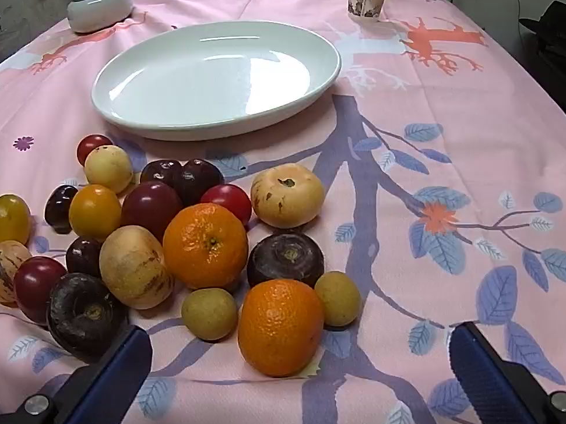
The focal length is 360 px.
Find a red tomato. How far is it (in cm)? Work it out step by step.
Position in the image: (227, 195)
Endpoints: (209, 189), (251, 210)
Size in the image = √((251 − 209)² + (210 − 189)²) = 47 px
Real size ≈ 3.0 cm
Depth = focal length × real size ÷ size in the image = 360 × 3.0 ÷ 47 = 23.0 cm
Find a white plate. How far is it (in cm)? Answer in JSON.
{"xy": [201, 82], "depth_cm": 35.0}
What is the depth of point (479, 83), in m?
0.369
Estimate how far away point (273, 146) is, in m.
0.287
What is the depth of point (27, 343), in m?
0.143
